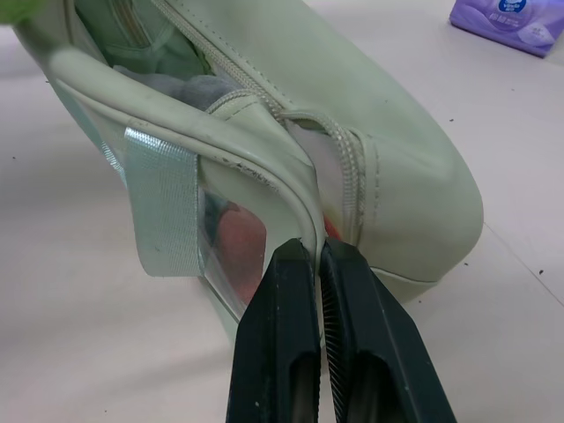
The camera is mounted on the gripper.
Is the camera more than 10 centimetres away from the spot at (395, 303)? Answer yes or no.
No.
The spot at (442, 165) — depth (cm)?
Around 10.2 centimetres.
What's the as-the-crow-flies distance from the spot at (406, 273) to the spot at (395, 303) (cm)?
Around 5.4 centimetres.
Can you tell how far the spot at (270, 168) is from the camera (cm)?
Around 9.2 centimetres.
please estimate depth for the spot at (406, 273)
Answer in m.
Around 0.120 metres.
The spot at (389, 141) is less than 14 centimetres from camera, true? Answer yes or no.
Yes.
